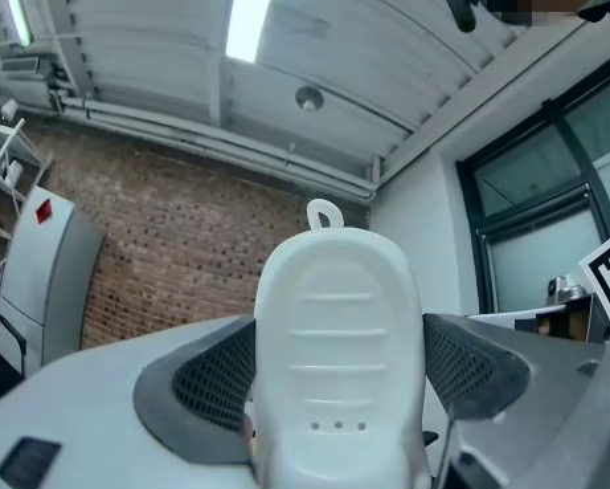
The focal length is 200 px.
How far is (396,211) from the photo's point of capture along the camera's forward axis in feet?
5.85

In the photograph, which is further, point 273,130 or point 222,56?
point 273,130

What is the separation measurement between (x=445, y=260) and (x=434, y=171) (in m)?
0.75

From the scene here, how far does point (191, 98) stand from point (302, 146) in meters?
1.22

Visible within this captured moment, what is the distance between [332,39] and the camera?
91.5 cm

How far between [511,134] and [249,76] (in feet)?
7.08

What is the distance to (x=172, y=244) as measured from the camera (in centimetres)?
160.8

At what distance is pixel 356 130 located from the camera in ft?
5.42

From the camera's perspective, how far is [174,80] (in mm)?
1341

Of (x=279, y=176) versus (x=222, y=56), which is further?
(x=279, y=176)

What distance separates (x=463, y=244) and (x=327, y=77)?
1606 mm

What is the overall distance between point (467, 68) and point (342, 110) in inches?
41.89

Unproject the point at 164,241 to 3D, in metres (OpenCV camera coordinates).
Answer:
(-1.200, 0.000, 1.590)

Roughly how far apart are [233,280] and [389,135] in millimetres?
1943

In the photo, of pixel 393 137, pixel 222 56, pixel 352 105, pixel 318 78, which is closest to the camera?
pixel 222 56

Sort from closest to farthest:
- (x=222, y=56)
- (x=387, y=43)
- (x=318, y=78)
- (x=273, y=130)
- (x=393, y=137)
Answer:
1. (x=387, y=43)
2. (x=222, y=56)
3. (x=318, y=78)
4. (x=393, y=137)
5. (x=273, y=130)

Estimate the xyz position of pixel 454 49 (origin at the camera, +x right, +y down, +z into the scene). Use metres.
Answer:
(0.936, -1.278, 0.718)

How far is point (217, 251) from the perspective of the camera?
1718 millimetres

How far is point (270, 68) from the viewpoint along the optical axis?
1.20m

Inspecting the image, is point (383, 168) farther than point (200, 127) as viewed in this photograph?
Yes

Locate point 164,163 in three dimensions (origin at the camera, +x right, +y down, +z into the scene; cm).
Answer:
(-139.2, -73.9, 170.6)

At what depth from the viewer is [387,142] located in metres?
1.71

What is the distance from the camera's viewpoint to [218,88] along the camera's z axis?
4.117 ft
